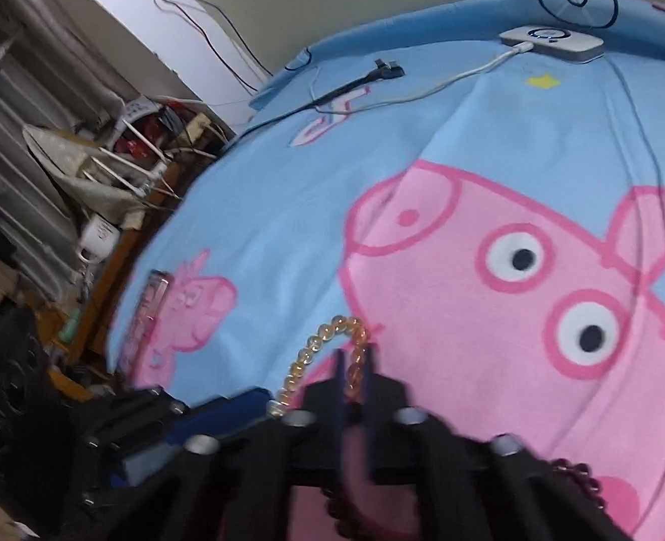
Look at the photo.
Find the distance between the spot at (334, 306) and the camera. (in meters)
0.155 m

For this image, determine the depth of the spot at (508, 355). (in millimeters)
95 mm

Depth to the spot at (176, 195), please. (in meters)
0.602 m

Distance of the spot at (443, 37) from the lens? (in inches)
10.1 in

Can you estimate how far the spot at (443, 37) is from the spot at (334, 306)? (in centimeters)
31.9 cm

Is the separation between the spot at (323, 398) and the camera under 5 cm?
no

